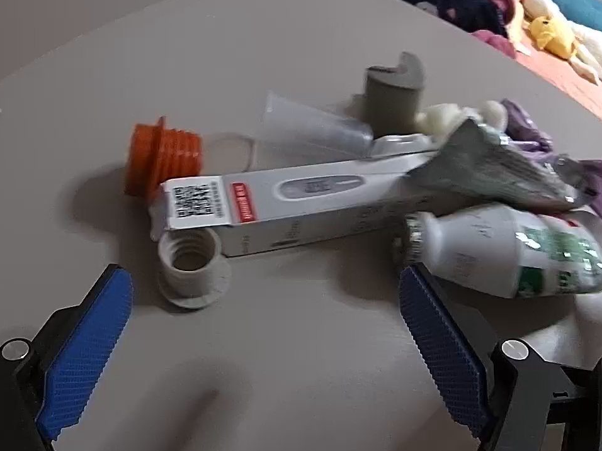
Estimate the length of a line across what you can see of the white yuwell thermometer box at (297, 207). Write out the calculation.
True size ≈ 3.6 cm
Edges: (293, 167), (301, 244)
Size in pixels = sqrt((301 - 293)^2 + (244 - 167)^2) = 77 px
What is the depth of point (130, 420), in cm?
12.2
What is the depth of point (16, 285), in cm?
14.9
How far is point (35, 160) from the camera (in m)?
0.199
